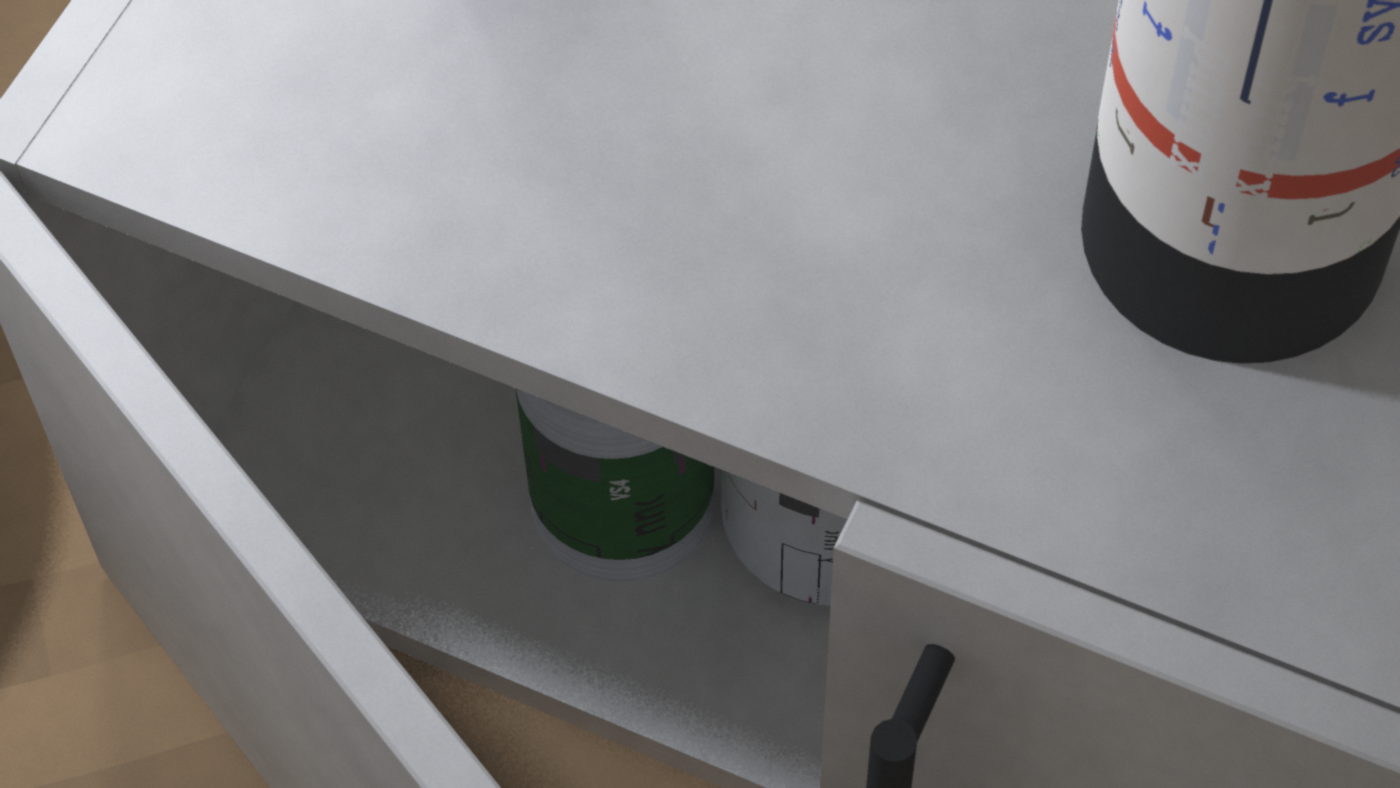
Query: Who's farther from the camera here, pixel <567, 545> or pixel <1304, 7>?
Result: pixel <567, 545>
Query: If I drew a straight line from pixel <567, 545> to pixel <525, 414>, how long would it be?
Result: about 6.4 centimeters
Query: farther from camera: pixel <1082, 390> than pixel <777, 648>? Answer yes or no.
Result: no
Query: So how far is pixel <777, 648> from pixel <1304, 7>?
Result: about 35.1 centimeters
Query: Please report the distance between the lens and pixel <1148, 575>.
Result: about 67.8 centimeters
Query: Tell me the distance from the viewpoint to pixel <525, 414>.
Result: about 84.1 centimeters
